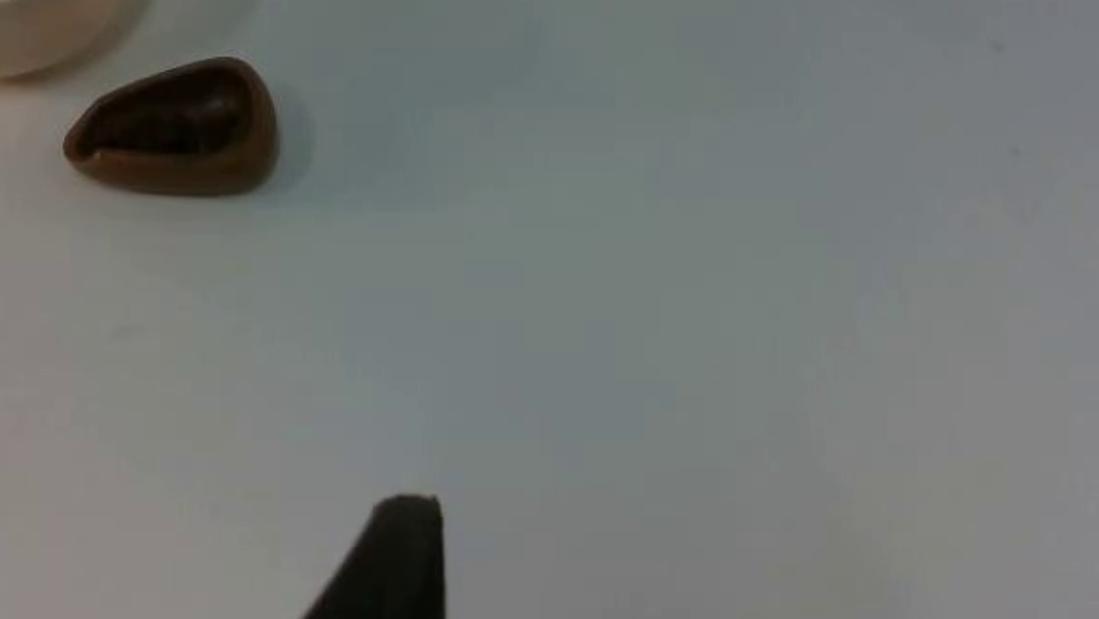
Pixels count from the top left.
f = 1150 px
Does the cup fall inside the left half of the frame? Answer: yes
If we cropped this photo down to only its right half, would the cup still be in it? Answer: no
